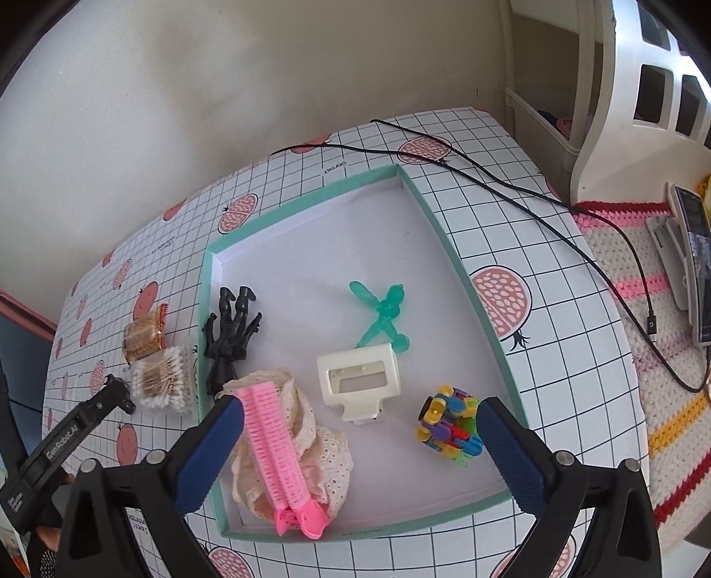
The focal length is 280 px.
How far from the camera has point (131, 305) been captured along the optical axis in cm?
35.7

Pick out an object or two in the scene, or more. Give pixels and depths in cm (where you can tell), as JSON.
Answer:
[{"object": "lace cloth", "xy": [321, 450]}, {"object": "green-rimmed white tray", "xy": [435, 213]}, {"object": "black cable", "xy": [542, 196]}, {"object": "multicoloured block toy", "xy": [451, 425], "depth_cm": 13.8}, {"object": "white clip", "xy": [360, 382], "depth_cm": 17.5}, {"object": "crocheted mat", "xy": [672, 404]}]

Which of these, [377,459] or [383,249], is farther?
[383,249]

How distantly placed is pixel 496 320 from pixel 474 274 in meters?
0.04

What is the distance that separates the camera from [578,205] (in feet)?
0.68

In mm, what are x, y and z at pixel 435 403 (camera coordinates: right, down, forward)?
(45, 64, 145)

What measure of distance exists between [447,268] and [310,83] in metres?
0.39

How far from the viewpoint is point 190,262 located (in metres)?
0.34

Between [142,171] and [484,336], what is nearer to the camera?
[484,336]

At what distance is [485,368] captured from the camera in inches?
6.87

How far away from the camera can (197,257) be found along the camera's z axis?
340 mm

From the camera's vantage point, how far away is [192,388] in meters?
0.24

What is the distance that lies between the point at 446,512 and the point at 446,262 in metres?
0.18

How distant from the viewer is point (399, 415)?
6.98 inches

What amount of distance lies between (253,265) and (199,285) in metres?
0.09

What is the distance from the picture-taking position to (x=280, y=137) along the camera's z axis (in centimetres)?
45.5

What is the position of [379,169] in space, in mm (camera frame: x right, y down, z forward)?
(23, -121, 265)

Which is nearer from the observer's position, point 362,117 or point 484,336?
point 484,336
